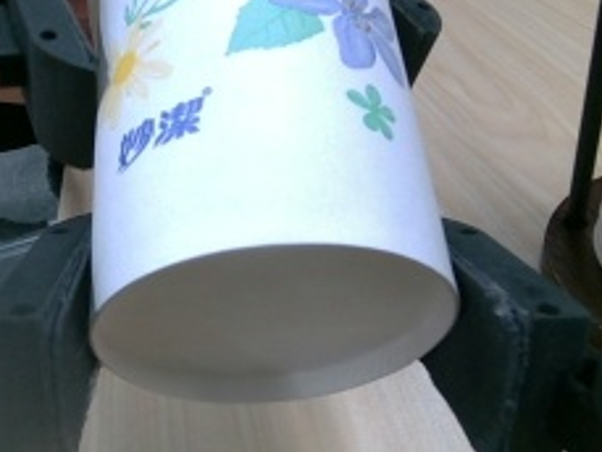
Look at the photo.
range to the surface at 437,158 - 29.8 cm
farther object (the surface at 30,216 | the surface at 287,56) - the surface at 30,216
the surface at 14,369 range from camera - 6.1 cm
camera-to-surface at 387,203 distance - 6.5 cm
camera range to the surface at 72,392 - 6.8 cm
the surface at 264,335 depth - 7.4 cm
